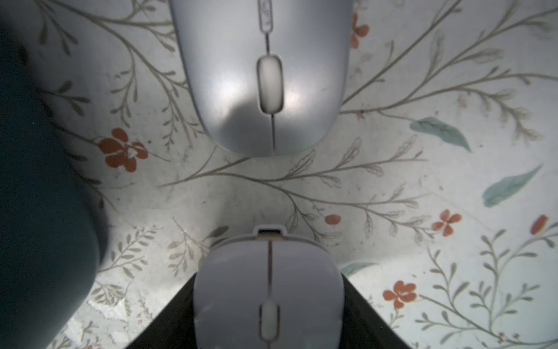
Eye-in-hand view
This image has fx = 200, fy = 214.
sideways move to the grey mouse seen at <266, 52>: left by 2 millimeters
the grey mouse seen at <266, 52> distance to camera: 60 millimeters
wrist-cam vertical offset from the tool axis to the grey mouse seen at <266, 52>: up by 91 millimeters
